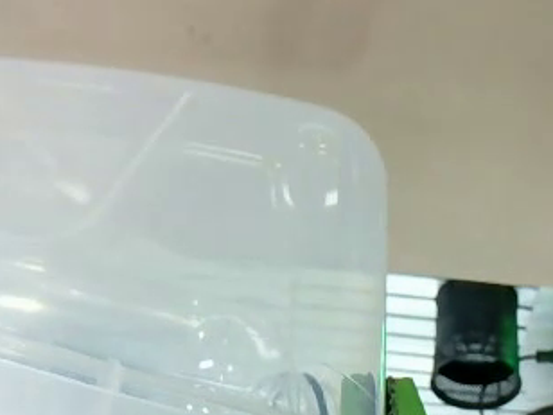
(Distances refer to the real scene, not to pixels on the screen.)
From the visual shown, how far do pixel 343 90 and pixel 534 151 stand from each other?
0.102 meters

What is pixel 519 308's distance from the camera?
0.568m

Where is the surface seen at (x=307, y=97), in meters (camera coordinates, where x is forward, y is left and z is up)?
(0.329, -0.015, 0.056)

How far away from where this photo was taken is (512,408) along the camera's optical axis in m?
0.679

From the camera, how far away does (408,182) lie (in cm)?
34.7

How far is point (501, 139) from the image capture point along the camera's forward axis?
31.7 cm

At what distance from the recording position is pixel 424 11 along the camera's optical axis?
0.285m

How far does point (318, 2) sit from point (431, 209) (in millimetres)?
133

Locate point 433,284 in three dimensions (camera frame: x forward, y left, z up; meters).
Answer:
(0.598, -0.147, -0.072)

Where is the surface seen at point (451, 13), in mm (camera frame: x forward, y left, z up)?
(283, -77, 90)

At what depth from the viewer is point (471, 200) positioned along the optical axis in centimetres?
34.6

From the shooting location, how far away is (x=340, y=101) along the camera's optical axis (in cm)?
32.6

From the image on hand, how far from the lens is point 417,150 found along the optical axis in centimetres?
33.4

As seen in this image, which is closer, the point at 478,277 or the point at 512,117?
the point at 512,117

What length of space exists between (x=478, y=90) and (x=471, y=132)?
25mm

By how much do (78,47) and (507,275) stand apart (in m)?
0.280

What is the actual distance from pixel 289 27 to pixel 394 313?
39.4 centimetres

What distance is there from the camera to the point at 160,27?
0.321 m

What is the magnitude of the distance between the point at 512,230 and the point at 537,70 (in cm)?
10.2
